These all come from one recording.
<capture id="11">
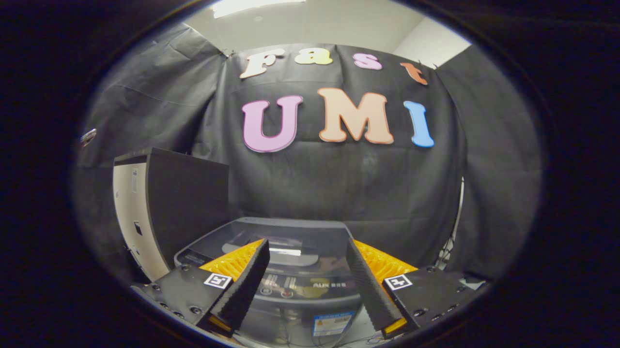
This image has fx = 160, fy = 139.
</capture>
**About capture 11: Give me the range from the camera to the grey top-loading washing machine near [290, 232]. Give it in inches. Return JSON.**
{"value_in": 15.7}

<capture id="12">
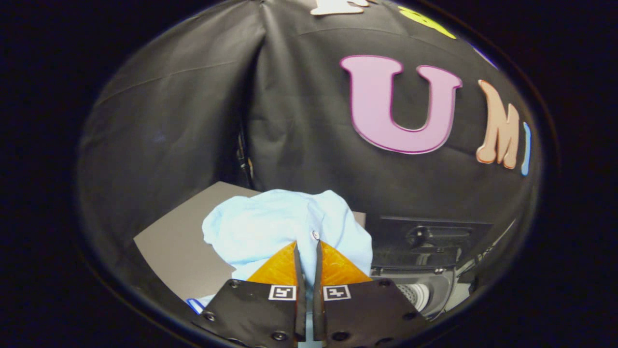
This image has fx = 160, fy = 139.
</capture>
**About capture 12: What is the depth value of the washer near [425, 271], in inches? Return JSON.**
{"value_in": 11.3}

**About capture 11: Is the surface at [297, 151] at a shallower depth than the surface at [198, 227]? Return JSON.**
{"value": false}

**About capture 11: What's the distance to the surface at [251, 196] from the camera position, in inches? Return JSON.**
{"value_in": 26.7}

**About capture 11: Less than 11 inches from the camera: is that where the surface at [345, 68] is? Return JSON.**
{"value": false}

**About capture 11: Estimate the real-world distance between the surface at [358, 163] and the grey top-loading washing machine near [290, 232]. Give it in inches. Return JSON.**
{"value_in": 16.0}

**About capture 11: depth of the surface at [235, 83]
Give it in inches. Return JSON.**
{"value_in": 25.9}

